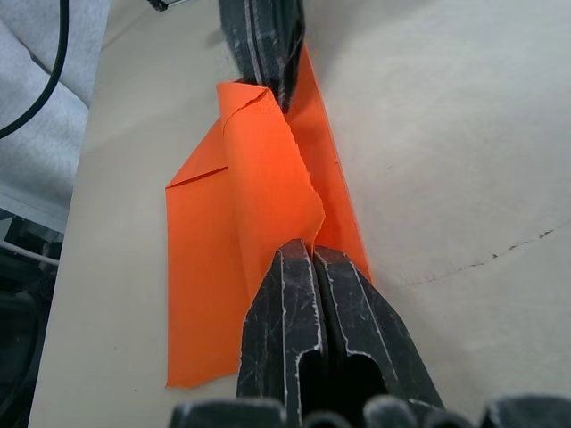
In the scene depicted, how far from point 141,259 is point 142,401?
4.7cm

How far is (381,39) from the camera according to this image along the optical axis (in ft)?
0.382

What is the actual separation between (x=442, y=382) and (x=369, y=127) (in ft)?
0.233

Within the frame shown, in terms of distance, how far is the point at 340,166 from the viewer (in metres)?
0.106

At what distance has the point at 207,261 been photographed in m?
0.115

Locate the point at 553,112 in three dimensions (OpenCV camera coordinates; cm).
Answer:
(6.7, -2.5, 8.6)

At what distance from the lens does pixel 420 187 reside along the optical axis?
95 mm

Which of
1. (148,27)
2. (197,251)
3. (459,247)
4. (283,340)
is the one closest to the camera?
(283,340)

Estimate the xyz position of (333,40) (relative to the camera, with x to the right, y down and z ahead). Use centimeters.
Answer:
(1.7, -6.1, 12.3)

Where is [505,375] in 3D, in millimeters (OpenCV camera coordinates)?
(45, 34, 70)

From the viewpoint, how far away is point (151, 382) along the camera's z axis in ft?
0.344

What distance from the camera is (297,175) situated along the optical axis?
0.110 m

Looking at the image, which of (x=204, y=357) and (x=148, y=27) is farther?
(x=148, y=27)

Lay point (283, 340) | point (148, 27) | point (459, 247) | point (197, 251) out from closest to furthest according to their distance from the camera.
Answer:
1. point (283, 340)
2. point (459, 247)
3. point (197, 251)
4. point (148, 27)

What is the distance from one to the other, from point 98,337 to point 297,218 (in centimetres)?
8.3

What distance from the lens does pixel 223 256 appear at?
0.113 m

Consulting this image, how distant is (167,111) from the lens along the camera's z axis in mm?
157

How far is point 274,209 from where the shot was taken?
0.107m

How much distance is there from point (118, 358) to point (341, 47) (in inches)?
5.10

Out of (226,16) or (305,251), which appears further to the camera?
(226,16)

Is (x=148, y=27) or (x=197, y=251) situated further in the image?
(x=148, y=27)

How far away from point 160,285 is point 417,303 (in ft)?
0.274
